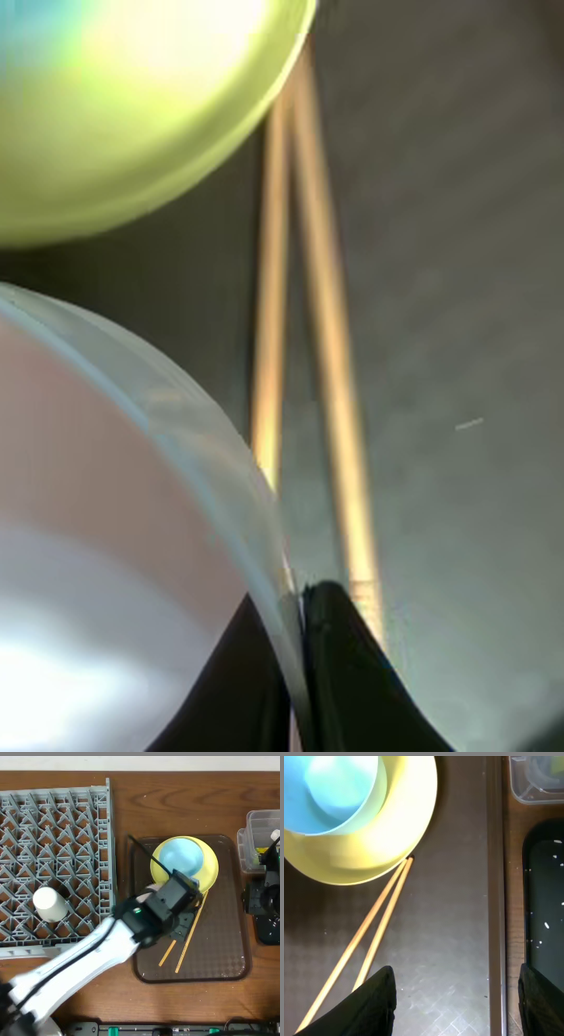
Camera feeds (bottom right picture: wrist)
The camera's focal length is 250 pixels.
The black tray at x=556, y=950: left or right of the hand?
right

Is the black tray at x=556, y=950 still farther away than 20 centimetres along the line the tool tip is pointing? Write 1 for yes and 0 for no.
0

